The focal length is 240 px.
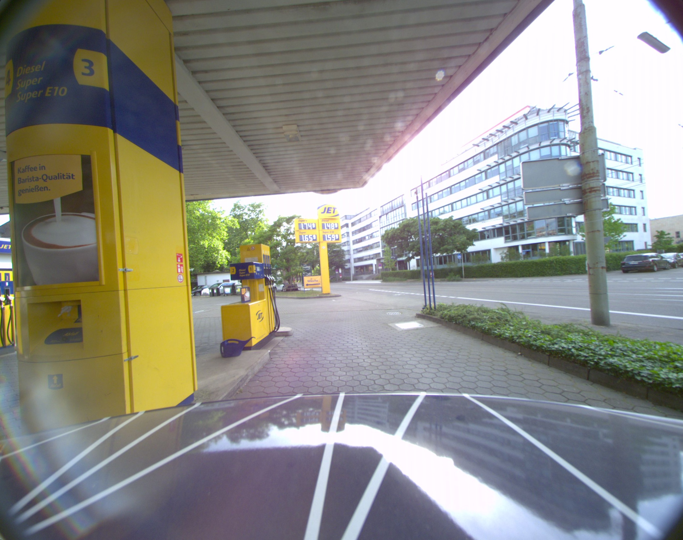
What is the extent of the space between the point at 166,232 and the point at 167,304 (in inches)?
29.3

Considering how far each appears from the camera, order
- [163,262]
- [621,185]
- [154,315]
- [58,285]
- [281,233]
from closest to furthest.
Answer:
[58,285] → [154,315] → [163,262] → [281,233] → [621,185]

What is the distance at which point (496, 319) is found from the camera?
596cm

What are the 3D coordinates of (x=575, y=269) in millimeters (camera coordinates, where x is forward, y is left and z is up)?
(23556, -22802, 283)

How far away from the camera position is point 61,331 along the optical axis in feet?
6.39

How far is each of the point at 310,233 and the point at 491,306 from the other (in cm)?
1435

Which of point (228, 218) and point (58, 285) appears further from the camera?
point (228, 218)

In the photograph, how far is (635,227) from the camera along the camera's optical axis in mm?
43956

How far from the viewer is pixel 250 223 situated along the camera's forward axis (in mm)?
56811

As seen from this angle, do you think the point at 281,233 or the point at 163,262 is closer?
the point at 163,262

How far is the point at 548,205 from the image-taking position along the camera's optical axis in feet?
20.5

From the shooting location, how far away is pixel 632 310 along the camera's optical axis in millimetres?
8207

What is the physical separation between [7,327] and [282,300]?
59.8ft

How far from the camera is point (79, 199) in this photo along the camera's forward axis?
1.79 m

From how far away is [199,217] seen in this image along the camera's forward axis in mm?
37640

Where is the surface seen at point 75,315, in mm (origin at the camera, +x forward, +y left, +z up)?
(1766, 1970, -315)

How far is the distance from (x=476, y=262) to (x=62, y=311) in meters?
41.7

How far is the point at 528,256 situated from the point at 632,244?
30896 mm

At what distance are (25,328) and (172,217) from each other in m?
1.42

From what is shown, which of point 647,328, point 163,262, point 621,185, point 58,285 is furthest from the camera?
point 621,185

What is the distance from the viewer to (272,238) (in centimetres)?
2623

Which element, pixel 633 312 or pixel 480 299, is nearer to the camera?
pixel 633 312

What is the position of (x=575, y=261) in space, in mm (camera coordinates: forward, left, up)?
(23477, -22733, 1097)
